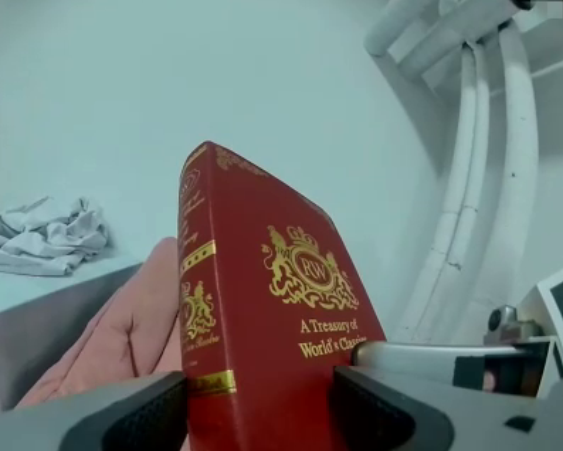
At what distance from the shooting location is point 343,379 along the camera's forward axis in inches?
3.41

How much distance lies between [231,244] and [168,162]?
2.373ft

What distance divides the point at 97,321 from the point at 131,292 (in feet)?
0.348

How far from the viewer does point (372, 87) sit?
0.859m

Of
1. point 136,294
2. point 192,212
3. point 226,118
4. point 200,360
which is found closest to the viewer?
point 200,360

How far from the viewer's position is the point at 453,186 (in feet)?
1.833

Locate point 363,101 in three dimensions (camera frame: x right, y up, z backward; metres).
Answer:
(0.348, 0.527, -0.845)

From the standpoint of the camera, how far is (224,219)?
0.117 metres

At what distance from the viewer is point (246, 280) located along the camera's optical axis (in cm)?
10.3

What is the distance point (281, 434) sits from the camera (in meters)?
0.066

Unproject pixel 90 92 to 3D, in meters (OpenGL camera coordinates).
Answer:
(-0.757, 0.587, -0.632)

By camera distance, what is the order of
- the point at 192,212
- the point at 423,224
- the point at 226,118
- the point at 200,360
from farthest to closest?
the point at 423,224 > the point at 226,118 > the point at 192,212 > the point at 200,360

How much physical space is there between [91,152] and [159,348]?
755mm

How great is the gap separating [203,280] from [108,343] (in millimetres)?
438

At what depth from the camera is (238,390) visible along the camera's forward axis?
0.225ft

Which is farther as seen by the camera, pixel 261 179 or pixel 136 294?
pixel 136 294

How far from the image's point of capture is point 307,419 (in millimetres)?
78

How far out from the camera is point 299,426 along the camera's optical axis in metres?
0.074

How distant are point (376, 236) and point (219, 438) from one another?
875 millimetres

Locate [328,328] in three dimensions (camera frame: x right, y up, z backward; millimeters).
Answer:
(30, -62, -120)

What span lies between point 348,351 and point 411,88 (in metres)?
1.240

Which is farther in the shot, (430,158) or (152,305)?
(430,158)

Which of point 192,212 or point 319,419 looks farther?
point 192,212
